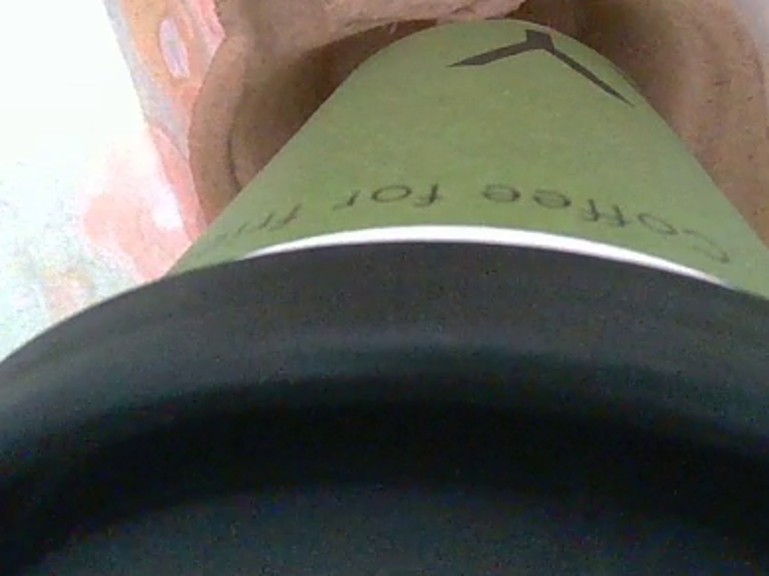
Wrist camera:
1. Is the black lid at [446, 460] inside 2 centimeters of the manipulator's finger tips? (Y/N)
N
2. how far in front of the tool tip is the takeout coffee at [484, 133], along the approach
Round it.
approx. 1 centimeter
